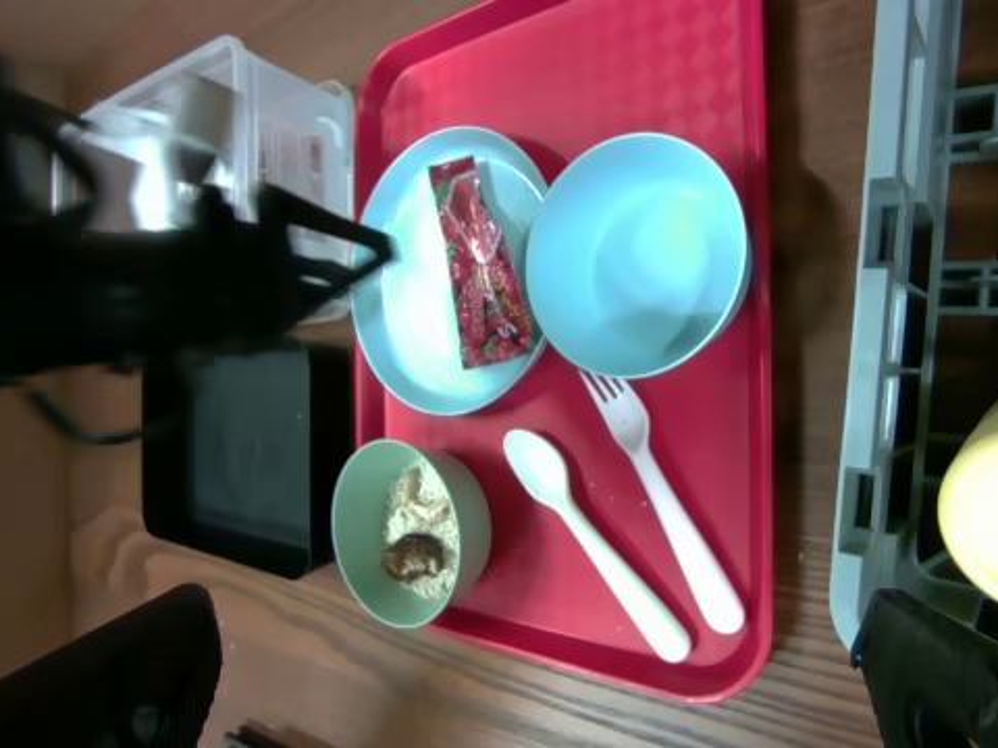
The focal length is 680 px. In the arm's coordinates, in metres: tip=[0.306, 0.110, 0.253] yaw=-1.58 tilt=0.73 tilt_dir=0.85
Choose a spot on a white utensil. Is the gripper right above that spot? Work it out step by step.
White utensil: pixel (531, 453)
Spot straight below the gripper: (858, 458)
Offset right in the picture ≈ -0.180 m
Offset up in the picture ≈ -0.009 m
Picture right, in the arm's axes = (cos(yaw), sin(yaw)) = (cos(-1.58), sin(-1.58)) = (-0.009, -1.000)
Picture up, in the arm's axes = (-sin(yaw), cos(yaw)) = (1.000, -0.009)
Move = offset right × picture right + offset up × picture up = -0.180 × (-0.009, -1.000) + (-0.009) × (1.000, -0.009) = (-0.007, 0.180) m
New position = tip + move = (0.306, 0.110) + (-0.007, 0.180) = (0.299, 0.290) m
Length of the move = √((-0.007)² + 0.180²) = 0.180 m
Lined up (within 0.02 m)? 0.180 ≥ 0.02, so no
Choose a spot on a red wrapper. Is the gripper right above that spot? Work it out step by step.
Red wrapper: pixel (493, 318)
Spot straight below the gripper: (858, 458)
Offset right in the picture ≈ -0.209 m
Offset up in the picture ≈ 0.074 m
Picture right, in the arm's axes = (cos(yaw), sin(yaw)) = (cos(-1.58), sin(-1.58)) = (-0.009, -1.000)
Picture up, in the arm's axes = (-sin(yaw), cos(yaw)) = (1.000, -0.009)
Move = offset right × picture right + offset up × picture up = -0.209 × (-0.009, -1.000) + 0.074 × (1.000, -0.009) = (0.076, 0.208) m
New position = tip + move = (0.306, 0.110) + (0.076, 0.208) = (0.382, 0.318) m
Length of the move = √(0.076² + 0.208²) = 0.221 m
Lined up (within 0.02 m)? 0.221 ≥ 0.02, so no
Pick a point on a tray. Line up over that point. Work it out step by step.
Tray: pixel (568, 73)
Spot straight below the gripper: (858, 458)
Offset right in the picture ≈ -0.159 m
Offset up in the picture ≈ 0.221 m
Picture right, in the arm's axes = (cos(yaw), sin(yaw)) = (cos(-1.58), sin(-1.58)) = (-0.009, -1.000)
Picture up, in the arm's axes = (-sin(yaw), cos(yaw)) = (1.000, -0.009)
Move = offset right × picture right + offset up × picture up = -0.159 × (-0.009, -1.000) + 0.221 × (1.000, -0.009) = (0.222, 0.157) m
New position = tip + move = (0.306, 0.110) + (0.222, 0.157) = (0.528, 0.267) m
Length of the move = √(0.222² + 0.157²) = 0.272 m
Lined up already (within 0.02 m)? 0.272 ≥ 0.02, so no
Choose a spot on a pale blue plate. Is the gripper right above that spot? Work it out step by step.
Pale blue plate: pixel (402, 298)
Spot straight below the gripper: (858, 458)
Offset right in the picture ≈ -0.300 m
Offset up in the picture ≈ 0.095 m
Picture right, in the arm's axes = (cos(yaw), sin(yaw)) = (cos(-1.58), sin(-1.58)) = (-0.009, -1.000)
Picture up, in the arm's axes = (-sin(yaw), cos(yaw)) = (1.000, -0.009)
Move = offset right × picture right + offset up × picture up = -0.300 × (-0.009, -1.000) + 0.095 × (1.000, -0.009) = (0.098, 0.299) m
New position = tip + move = (0.306, 0.110) + (0.098, 0.299) = (0.404, 0.409) m
Length of the move = √(0.098² + 0.299²) = 0.315 m
Lined up (within 0.02 m)? 0.315 ≥ 0.02, so no
